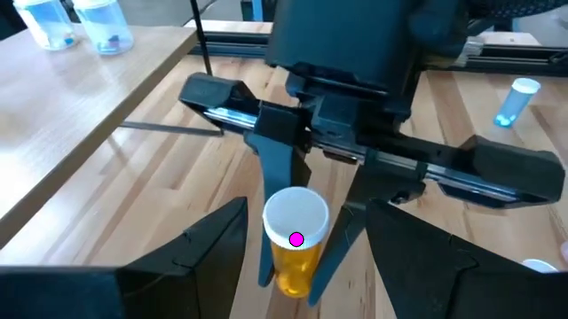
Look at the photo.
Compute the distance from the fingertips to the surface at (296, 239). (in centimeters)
roughly 1.2 centimeters
